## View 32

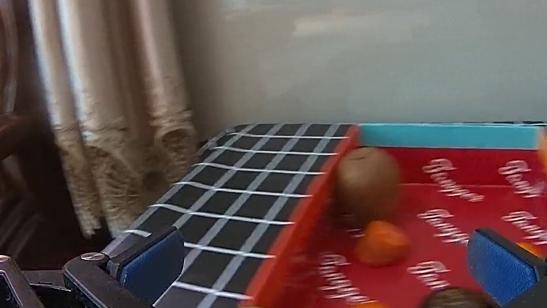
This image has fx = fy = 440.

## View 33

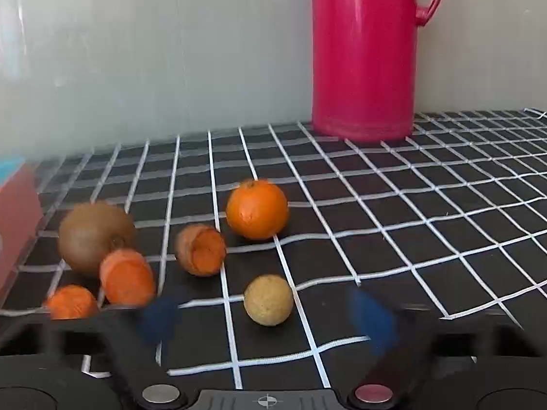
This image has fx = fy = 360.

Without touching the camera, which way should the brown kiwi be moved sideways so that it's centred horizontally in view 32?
left

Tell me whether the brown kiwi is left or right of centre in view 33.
left

